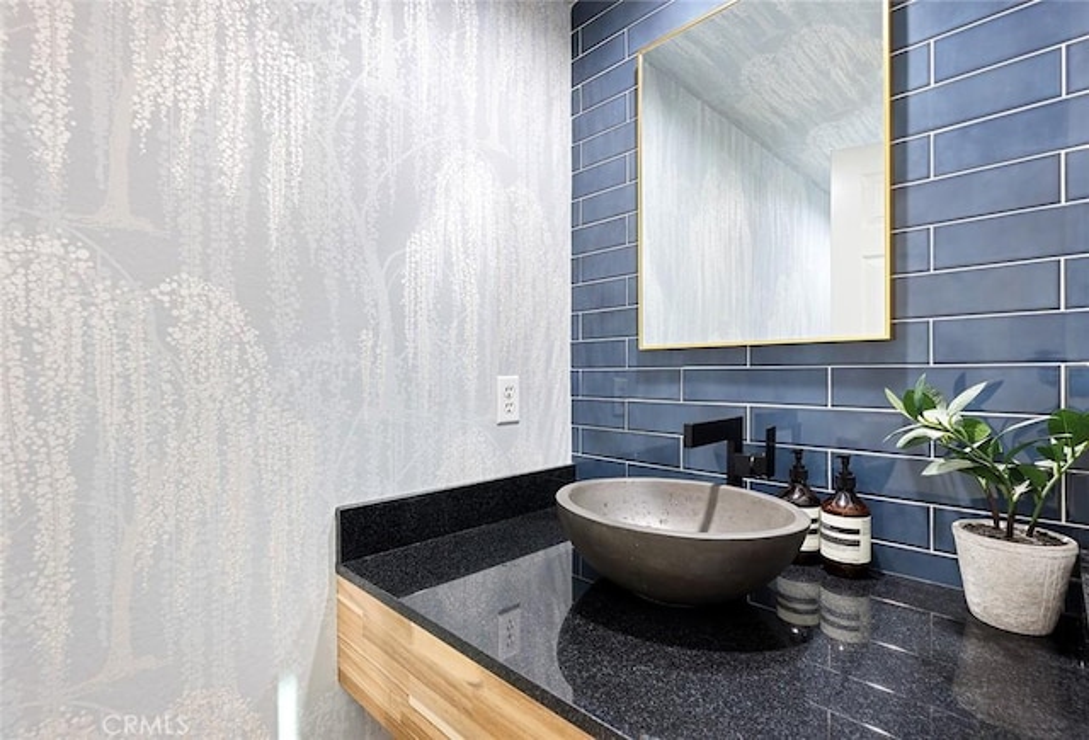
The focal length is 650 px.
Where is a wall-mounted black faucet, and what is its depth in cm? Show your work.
Pixel: (735, 448)
Edge pixels: (686, 424), (775, 468)
Apparent span = √((775 − 686)² + (468 − 424)²) = 99 px
Actual span ≈ 17.1 cm
Depth = focal length × actual span ÷ apparent span = 650 × 17.1 ÷ 99 = 112.3 cm
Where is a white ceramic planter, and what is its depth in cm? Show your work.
Pixel: (1014, 579)
Edge pixels: (957, 552), (1062, 603)
Apparent span = √((1062 − 957)² + (603 − 552)²) = 117 px
Actual span ≈ 15.1 cm
Depth = focal length × actual span ÷ apparent span = 650 × 15.1 ÷ 117 = 83.9 cm
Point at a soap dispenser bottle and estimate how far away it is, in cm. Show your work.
Pixel: (844, 528)
Edge pixels: (843, 455), (846, 577)
Apparent span = √((846 − 843)² + (577 − 455)²) = 122 px
Actual span ≈ 19.3 cm
Depth = focal length × actual span ÷ apparent span = 650 × 19.3 ÷ 122 = 102.8 cm
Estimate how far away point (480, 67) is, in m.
1.320
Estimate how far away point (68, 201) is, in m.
0.874
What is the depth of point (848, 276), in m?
1.081
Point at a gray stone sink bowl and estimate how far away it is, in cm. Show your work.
Pixel: (681, 536)
Edge pixels: (560, 523), (798, 548)
Apparent span = √((798 − 560)² + (548 − 523)²) = 239 px
Actual span ≈ 33.7 cm
Depth = focal length × actual span ÷ apparent span = 650 × 33.7 ÷ 239 = 91.7 cm
